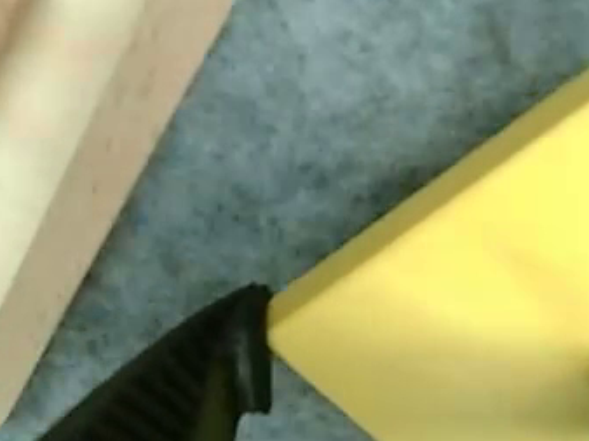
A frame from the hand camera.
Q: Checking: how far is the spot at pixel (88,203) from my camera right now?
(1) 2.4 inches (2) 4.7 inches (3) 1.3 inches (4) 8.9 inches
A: 2
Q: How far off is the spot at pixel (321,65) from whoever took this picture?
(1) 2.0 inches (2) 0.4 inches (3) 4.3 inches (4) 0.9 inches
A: 3
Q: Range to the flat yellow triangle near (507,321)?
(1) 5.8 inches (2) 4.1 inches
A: 2
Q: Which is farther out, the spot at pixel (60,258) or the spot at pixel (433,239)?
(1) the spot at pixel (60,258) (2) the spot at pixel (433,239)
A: 1
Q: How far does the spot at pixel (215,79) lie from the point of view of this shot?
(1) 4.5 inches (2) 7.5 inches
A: 1
